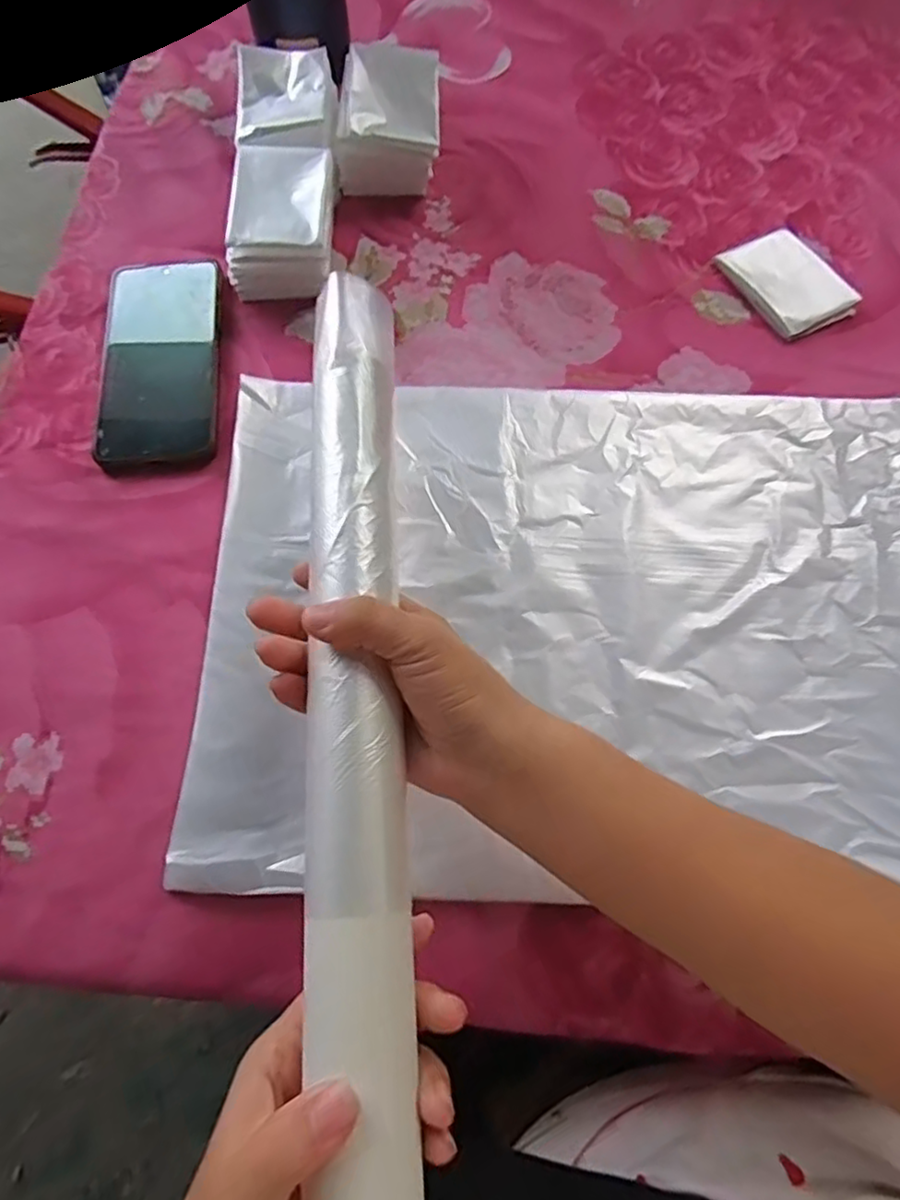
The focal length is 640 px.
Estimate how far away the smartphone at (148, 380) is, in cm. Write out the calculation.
Edge pixels: (159, 264), (154, 470)
True size across the line of sight ≈ 13.7 cm
Apparent size = sqrt((159 - 154)^2 + (470 - 264)^2) = 206 px
Depth = focal length * true size / apparent size = 640 * 13.7 / 206 = 42.6 cm
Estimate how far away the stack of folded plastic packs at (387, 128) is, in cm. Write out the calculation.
Edge pixels: (386, 41), (386, 197)
True size across the line of sight ≈ 11.5 cm
Apparent size = 197 - 41 = 156 px
Depth = focal length * true size / apparent size = 640 * 11.5 / 156 = 47.2 cm
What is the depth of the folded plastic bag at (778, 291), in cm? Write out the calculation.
Edge pixels: (713, 260), (860, 301)
True size across the line of sight ≈ 10.9 cm
Apparent size = sqrt((860 - 713)^2 + (301 - 260)^2) = 153 px
Depth = focal length * true size / apparent size = 640 * 10.9 / 153 = 45.6 cm
